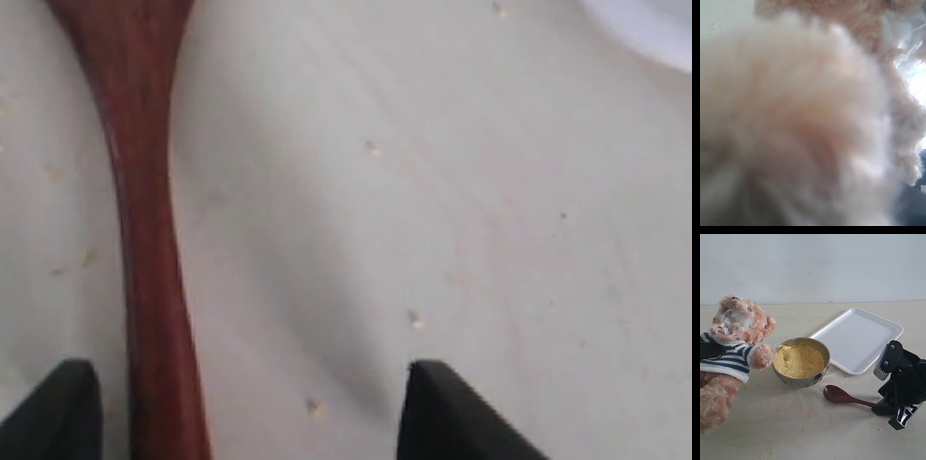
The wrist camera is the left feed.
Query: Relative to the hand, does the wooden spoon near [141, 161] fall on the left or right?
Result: Left.
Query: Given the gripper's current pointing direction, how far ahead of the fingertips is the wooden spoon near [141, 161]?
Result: Approx. 1.1 in.
